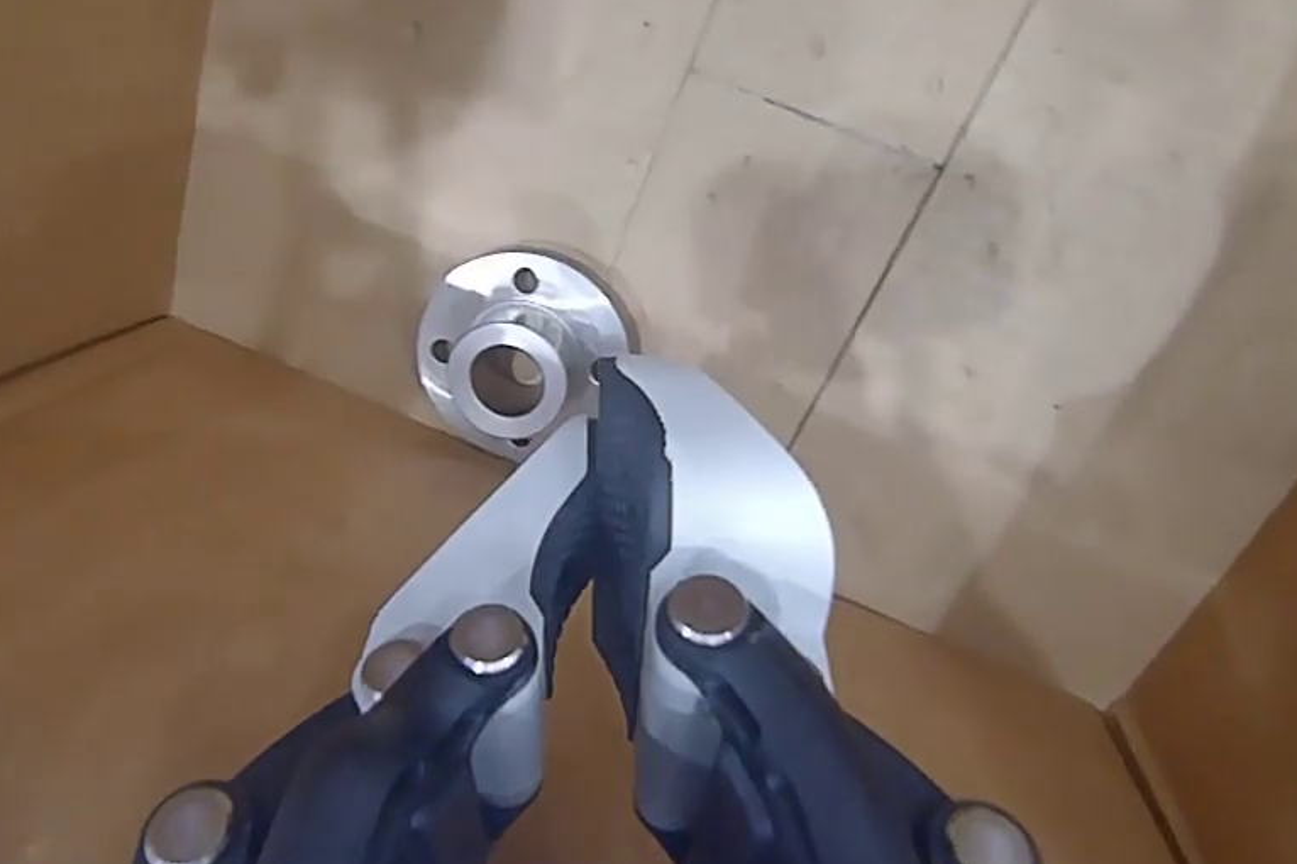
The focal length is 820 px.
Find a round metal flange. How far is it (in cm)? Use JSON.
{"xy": [513, 332], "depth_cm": 19.6}
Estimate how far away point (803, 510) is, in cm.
10.2
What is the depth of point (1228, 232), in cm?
17.5
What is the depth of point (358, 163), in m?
0.20
